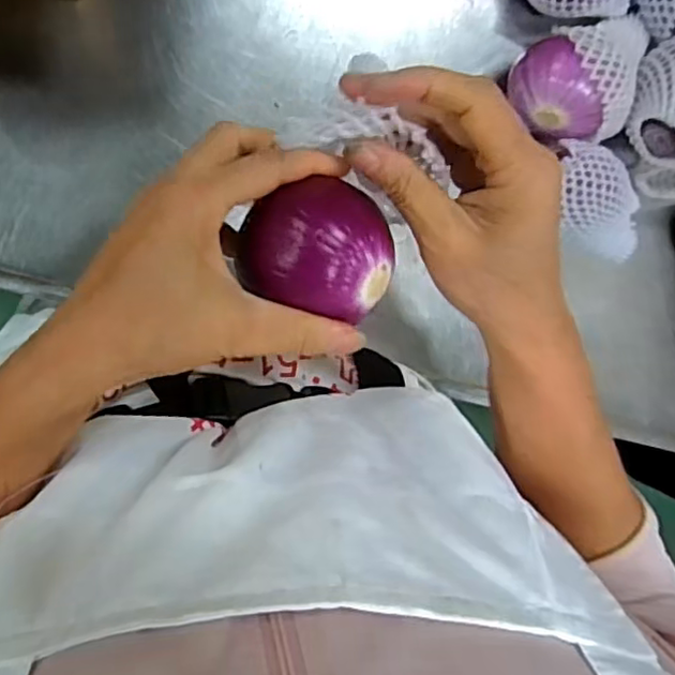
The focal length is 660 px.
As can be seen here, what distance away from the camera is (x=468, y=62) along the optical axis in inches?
20.39

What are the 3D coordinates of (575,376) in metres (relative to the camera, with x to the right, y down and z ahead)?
(0.104, 0.014, 0.321)

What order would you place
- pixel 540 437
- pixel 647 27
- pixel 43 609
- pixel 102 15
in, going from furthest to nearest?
pixel 647 27, pixel 102 15, pixel 540 437, pixel 43 609

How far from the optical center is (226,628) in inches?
8.16

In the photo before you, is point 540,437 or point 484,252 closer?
point 484,252

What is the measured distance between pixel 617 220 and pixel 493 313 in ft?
0.841

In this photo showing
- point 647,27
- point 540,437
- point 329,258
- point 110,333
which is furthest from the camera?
point 647,27

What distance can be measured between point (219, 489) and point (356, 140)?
0.148 m

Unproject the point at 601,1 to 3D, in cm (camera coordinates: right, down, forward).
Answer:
(19.1, -24.9, 48.5)

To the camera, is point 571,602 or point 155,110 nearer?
point 571,602

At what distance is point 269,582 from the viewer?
0.703 feet

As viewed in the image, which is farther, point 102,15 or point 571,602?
point 102,15

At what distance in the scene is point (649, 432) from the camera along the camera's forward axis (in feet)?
2.022

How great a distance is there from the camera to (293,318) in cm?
26.5

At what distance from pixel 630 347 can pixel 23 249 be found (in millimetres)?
500

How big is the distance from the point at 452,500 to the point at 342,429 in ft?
0.193

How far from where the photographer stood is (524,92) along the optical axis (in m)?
0.479

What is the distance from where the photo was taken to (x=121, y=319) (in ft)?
0.799

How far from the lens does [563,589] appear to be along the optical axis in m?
0.250

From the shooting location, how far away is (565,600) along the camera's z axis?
243 mm

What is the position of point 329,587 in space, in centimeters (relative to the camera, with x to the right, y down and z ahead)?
(-0.4, 7.3, 21.3)

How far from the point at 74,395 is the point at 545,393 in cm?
20.3

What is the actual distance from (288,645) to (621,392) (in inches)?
18.67
